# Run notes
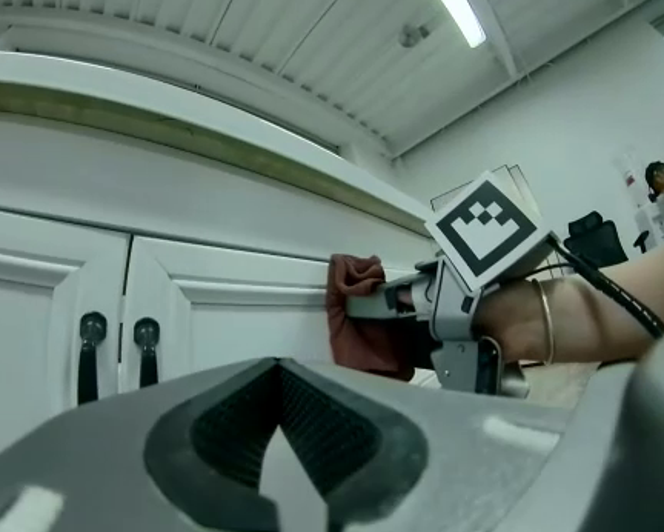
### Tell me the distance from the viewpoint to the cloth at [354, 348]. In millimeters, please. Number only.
246

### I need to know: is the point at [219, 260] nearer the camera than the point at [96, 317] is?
no

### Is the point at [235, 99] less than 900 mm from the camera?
no

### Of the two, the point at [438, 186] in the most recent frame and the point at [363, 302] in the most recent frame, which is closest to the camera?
point at [363, 302] in the most recent frame

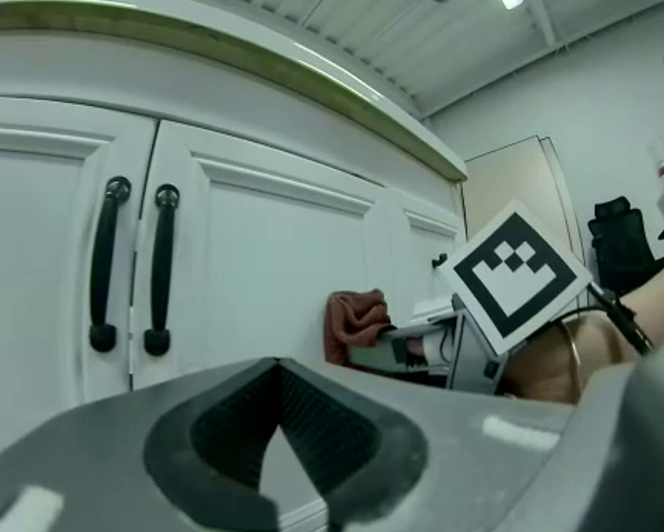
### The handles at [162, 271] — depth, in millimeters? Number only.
117

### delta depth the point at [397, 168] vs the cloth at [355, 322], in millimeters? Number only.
156

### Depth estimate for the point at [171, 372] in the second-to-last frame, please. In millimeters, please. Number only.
134

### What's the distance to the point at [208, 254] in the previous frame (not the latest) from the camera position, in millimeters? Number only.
175

